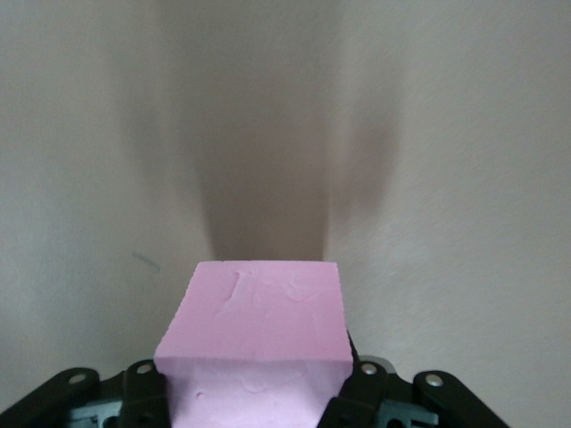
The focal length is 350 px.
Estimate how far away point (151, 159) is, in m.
0.194
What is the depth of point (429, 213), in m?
0.179
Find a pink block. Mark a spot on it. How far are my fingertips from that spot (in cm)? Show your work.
Where the fingertips would meet: at (266, 348), depth: about 16.4 cm
Pink block: at (252, 354), depth: about 10.5 cm
Forward = object depth - fingertip depth = 10.5 - 16.4 = -5.9 cm
Right of the fingertips: about 0.0 cm
Down from the fingertips: about -2.1 cm
Straight-line distance = sqrt(forward^2 + right^2 + down^2) = sqrt((-5.9)^2 + 0.0^2 + (-2.1)^2) = 6.3 cm
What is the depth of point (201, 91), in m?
0.176
